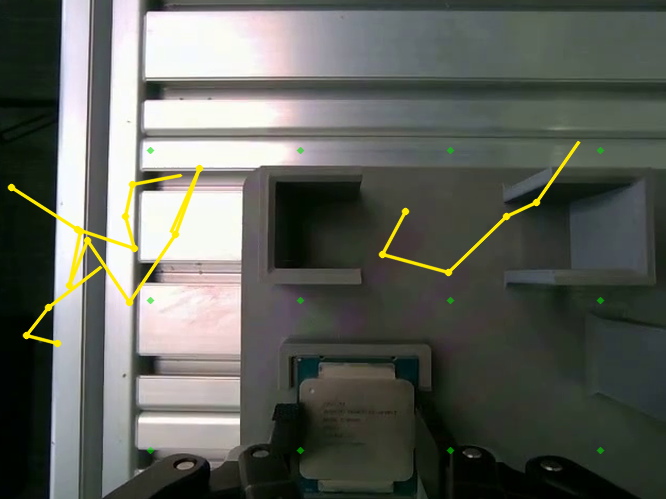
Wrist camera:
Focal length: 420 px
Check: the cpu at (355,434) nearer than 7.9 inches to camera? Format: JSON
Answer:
{"estimate": true}
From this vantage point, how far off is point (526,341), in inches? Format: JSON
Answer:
{"estimate_in": 6.7}
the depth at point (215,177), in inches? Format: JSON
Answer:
{"estimate_in": 7.3}
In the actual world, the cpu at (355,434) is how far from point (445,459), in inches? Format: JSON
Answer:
{"estimate_in": 1.9}
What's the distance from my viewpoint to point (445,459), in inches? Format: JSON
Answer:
{"estimate_in": 4.4}
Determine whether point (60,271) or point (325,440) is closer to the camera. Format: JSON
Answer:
{"estimate": "point (325,440)"}
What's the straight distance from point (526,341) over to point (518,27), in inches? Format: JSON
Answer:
{"estimate_in": 5.3}
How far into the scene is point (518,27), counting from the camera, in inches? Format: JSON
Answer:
{"estimate_in": 7.2}
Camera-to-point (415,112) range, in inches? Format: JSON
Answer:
{"estimate_in": 7.2}
